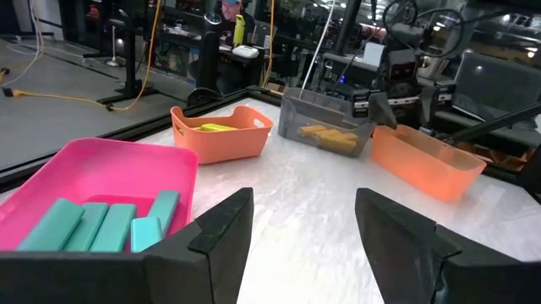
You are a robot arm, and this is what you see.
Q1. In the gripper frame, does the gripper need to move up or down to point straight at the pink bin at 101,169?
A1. down

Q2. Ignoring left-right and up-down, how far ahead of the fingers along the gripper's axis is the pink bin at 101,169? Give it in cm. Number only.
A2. 17.6

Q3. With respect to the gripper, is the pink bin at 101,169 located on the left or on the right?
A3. left

